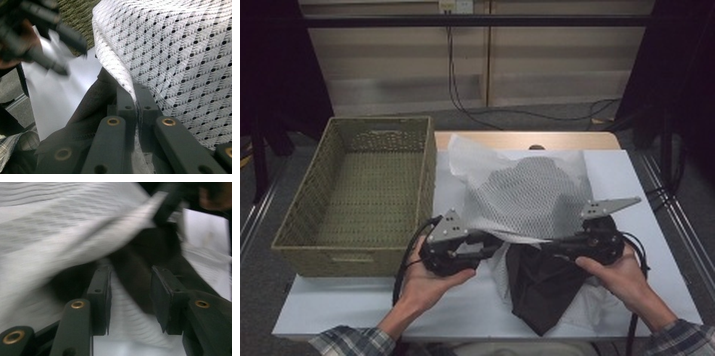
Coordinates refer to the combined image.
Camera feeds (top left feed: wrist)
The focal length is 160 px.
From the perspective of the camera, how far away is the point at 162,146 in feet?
0.202

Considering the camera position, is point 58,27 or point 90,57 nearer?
point 58,27

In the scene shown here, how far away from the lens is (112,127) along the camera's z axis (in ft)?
0.219

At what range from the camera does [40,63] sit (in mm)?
153

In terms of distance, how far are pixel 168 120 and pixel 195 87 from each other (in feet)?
0.121

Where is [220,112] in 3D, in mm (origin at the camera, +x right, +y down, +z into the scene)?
(63, 15, 93)

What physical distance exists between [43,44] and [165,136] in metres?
0.407

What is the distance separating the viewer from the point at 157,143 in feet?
0.231

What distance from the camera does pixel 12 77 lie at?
1610 mm

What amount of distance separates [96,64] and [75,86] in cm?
5.6

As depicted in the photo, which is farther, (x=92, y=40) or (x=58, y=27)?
(x=92, y=40)

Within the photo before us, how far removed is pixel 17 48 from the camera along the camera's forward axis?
0.151m

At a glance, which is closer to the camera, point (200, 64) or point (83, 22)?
point (200, 64)

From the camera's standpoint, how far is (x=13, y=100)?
1.388m

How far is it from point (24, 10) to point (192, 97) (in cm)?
18.4

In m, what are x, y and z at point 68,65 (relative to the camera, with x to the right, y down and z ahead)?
(-0.094, -0.043, 0.314)

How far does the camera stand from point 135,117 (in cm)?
8.5
